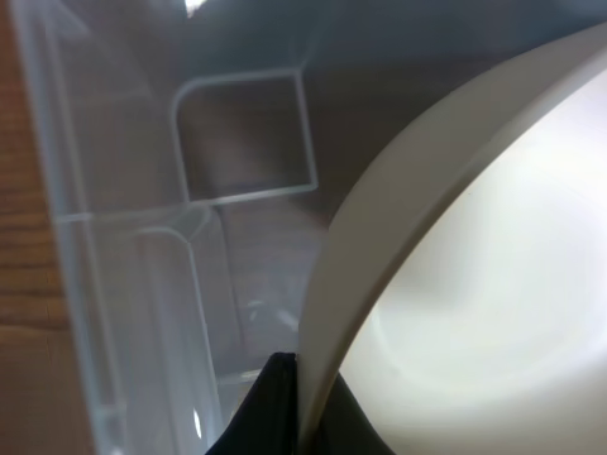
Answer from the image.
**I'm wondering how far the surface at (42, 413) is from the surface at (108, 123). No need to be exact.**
~17 centimetres

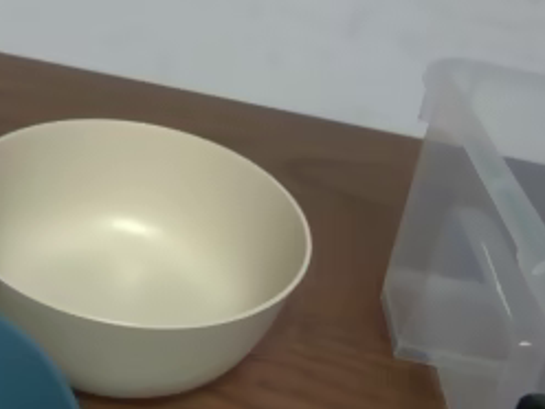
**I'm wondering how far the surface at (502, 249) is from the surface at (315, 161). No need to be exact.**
~31 centimetres

